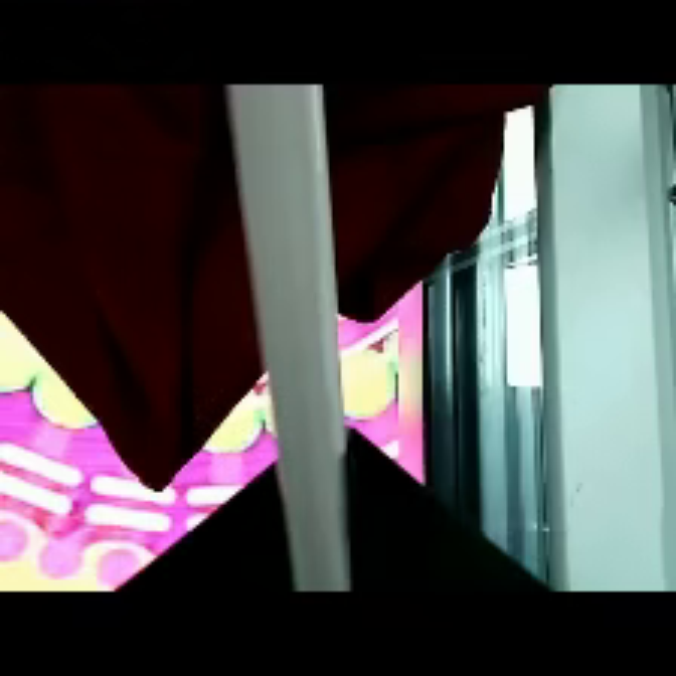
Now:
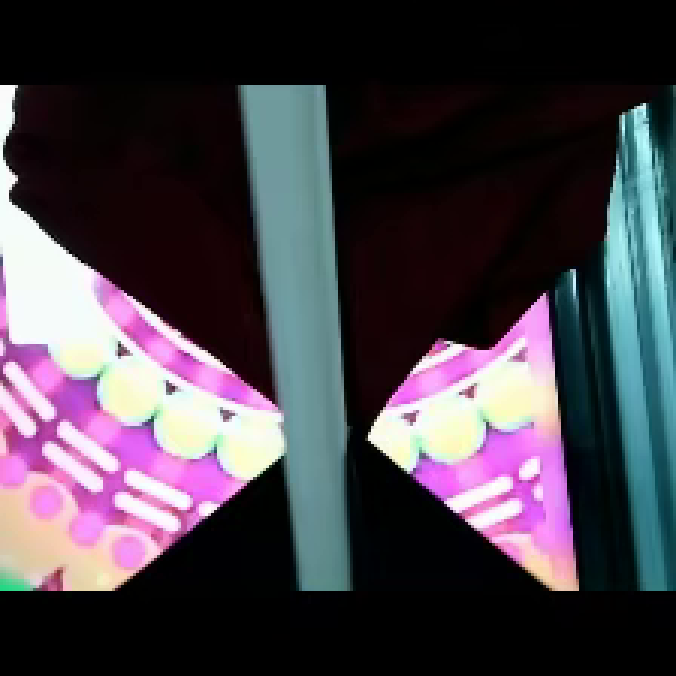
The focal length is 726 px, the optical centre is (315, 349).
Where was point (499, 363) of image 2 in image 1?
[375, 340]
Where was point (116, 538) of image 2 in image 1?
out of view
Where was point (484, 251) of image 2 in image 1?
[377, 217]
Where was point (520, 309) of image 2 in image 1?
[402, 286]
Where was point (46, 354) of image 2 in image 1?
out of view
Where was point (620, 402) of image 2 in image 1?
[483, 394]
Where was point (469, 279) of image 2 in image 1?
[360, 241]
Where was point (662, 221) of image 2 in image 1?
[532, 227]
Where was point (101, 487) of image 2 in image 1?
out of view
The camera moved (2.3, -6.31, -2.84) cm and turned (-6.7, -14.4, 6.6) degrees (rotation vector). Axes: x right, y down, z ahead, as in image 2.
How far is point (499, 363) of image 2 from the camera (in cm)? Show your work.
Match in image 1: (375, 340)
Lens distortion: small
With the camera's turn undone = (375, 340) rotated by (6.7, 14.4, -6.6) degrees = (561, 233)
Parallax in y = 233 − 363 = -130 px
Pixels from centre = 233 − 349 = -116 px
Depth = (focal length × move down − pixels from centre × move ahead) ÷ parallax = (726 × (-6.31) − (-116) × (-2.84)) ÷ (-130) = (-4581.06 − 329.44) ÷ (-130) = -4910.5 ÷ (-130) = 37.8 cm
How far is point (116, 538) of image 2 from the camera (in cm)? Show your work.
Match in image 1: out of view, so can't triangulate
Depth by eye ≈ 37.8 cm
